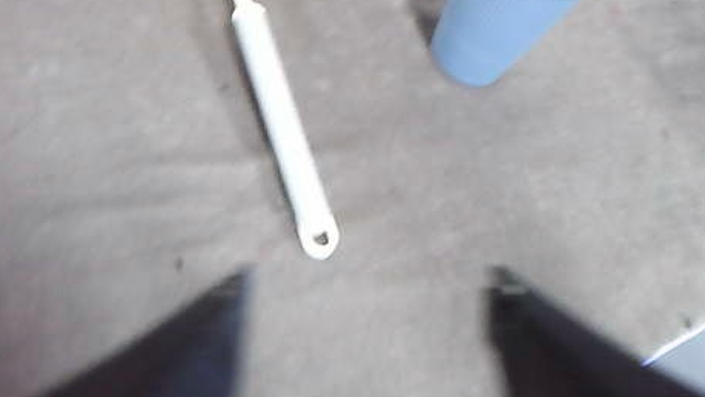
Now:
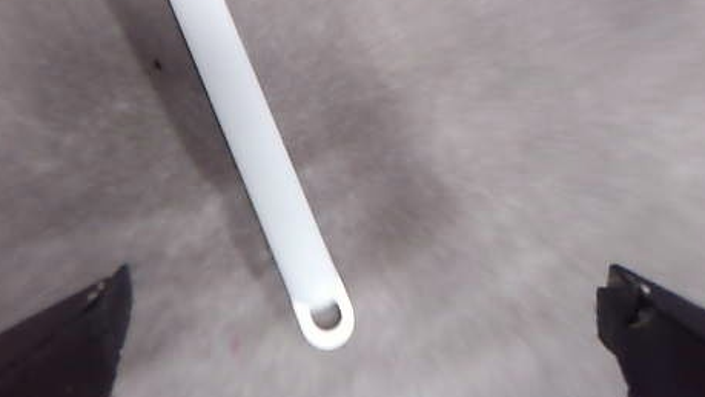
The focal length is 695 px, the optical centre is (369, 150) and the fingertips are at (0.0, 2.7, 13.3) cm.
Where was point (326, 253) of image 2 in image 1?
[324, 200]
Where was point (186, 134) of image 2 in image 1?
[237, 126]
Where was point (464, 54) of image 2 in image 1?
[412, 116]
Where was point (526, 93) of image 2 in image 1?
[449, 143]
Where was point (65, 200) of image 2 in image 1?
[163, 148]
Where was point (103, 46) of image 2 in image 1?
[193, 72]
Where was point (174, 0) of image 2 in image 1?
[244, 48]
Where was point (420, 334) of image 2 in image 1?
[376, 264]
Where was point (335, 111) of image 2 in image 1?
[331, 131]
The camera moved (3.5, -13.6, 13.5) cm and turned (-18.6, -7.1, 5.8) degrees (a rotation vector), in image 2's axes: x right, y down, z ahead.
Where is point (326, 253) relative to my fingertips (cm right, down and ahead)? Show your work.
Same point in image 1: (324, 200)
Lens distortion: small
Corrected for the turn = (324, 200) rotated by (18.6, 7.1, -5.8) degrees = (404, -29)
Disparity in y = -29 - 253 = -282 px
Pixels from centre = -29 - 150 = -179 px
Depth = (focal length * move down - pixels from centre * move ahead) / disparity = (695 * (-13.6) - (-179) * 13.5) / (-282) = (-9452 - (-2416.5)) / (-282) = -7035.5 / (-282) = 24.9 cm
Right of the camera = (x - centre x) * depth / focal length = (326 - 369) * 24.9 / 695 = -1.5 cm
Down from the camera = (y - centre y) * depth / focal length = (253 - 150) * 24.9 / 695 = 3.7 cm
From the fingertips = (right, down, depth) - fingertips = (-1.5, 3.7, 24.9) - (0.0, 2.7, 13.3) = (-1.5, 1.0, 11.6) cm
Would closing now pinch that exact spot? no
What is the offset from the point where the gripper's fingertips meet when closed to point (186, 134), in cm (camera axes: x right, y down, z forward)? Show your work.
Same point in image 1: (237, 126)
Lens distortion: small
Corrected for the turn = (237, 126) rotated by (18.6, 7.1, -5.8) degrees = (306, -98)
Disparity in y = -98 - 134 = -232 px
Pixels from centre = -98 - 150 = -248 px
Depth = (focal length * move down - pixels from centre * move ahead) / disparity = (695 * (-13.6) - (-248) * 13.5) / (-232) = (-9452 - (-3348)) / (-232) = -6104 / (-232) = 26.3 cm
Right of the camera = (x - centre x) * depth / focal length = (186 - 369) * 26.3 / 695 = -6.9 cm
Down from the camera = (y - centre y) * depth / focal length = (134 - 150) * 26.3 / 695 = -0.6 cm
From the fingertips = (right, down, depth) - fingertips = (-6.9, -0.6, 26.3) - (0.0, 2.7, 13.3) = (-6.9, -3.3, 13.0) cm
Would closing now pinch that exact spot? no
